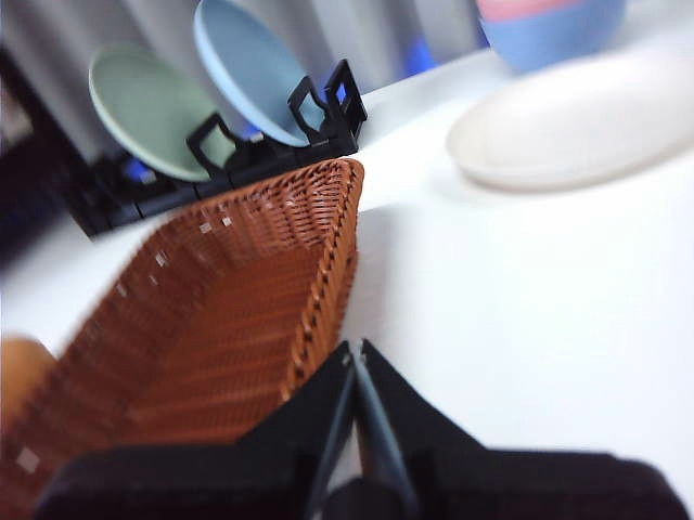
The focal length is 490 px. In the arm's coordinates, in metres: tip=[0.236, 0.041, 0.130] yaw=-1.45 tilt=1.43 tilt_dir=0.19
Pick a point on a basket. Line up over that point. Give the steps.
Basket: pixel (228, 294)
Going straight down, the gripper lands: below the image
Gap right in the image ≈ -0.158 m
Gap up in the image ≈ 0.244 m
Image right, in the arm's axes = (cos(yaw), sin(yaw)) = (cos(-1.45), sin(-1.45)) = (0.121, -0.993)
Image up, in the arm's axes = (-sin(yaw), cos(yaw)) = (0.993, 0.121)
Move = gap right × image right + gap up × image up = -0.158 × (0.121, -0.993) + 0.244 × (0.993, 0.121) = (0.223, 0.186) m
Goal = tip + move = (0.236, 0.041) + (0.223, 0.186) = (0.459, 0.227) m
Length of the move = √(0.223² + 0.186²) = 0.290 m
Lined up to begin with (within 0.02 m)? 0.290 ≥ 0.02, so no
